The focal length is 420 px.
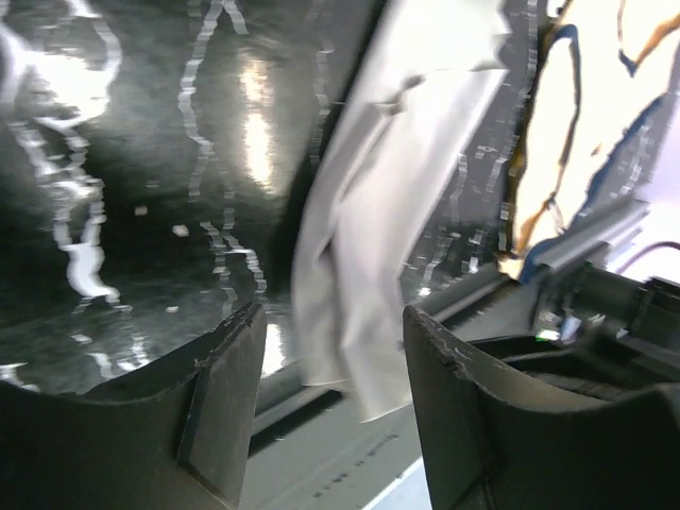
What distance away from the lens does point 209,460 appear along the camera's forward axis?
0.084 m

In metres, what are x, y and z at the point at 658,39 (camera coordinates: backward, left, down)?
(-0.402, -0.310, -0.215)

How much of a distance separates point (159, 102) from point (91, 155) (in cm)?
2.5

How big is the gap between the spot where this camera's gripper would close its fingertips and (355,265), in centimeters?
4.9

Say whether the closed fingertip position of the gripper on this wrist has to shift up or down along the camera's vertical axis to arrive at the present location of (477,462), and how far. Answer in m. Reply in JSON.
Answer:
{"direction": "down", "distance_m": 0.017}

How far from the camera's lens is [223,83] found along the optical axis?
0.136 meters

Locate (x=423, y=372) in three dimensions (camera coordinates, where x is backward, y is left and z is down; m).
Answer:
(-0.117, -0.023, 0.032)

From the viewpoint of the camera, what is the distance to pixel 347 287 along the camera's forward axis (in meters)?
0.190

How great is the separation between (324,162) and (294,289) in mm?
58

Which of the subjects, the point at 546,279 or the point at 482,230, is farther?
the point at 546,279

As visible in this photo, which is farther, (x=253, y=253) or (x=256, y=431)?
(x=256, y=431)

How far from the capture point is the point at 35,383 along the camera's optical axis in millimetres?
127

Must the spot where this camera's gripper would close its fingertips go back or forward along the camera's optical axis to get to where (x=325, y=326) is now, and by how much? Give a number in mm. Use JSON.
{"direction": "forward", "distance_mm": 39}

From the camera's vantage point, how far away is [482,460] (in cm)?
7.0

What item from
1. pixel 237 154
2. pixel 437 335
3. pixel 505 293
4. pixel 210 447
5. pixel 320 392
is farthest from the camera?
pixel 505 293

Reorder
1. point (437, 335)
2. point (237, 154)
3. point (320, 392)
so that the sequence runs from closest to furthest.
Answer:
1. point (437, 335)
2. point (237, 154)
3. point (320, 392)

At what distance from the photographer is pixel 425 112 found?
20.0 cm

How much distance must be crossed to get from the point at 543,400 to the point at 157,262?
0.406 feet

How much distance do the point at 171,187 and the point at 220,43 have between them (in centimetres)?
4.9

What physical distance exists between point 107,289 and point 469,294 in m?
0.279

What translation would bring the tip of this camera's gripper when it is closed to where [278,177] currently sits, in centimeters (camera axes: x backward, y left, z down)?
(-1.4, 2.3, -5.1)

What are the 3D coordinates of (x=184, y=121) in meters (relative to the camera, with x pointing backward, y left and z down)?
(-0.131, 0.050, -0.044)

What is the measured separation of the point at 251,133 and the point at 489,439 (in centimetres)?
12.4

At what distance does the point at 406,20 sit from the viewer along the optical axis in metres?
0.179

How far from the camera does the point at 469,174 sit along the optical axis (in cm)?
25.9

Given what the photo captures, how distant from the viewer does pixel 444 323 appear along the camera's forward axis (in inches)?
12.47

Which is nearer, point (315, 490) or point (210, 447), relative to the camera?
point (210, 447)
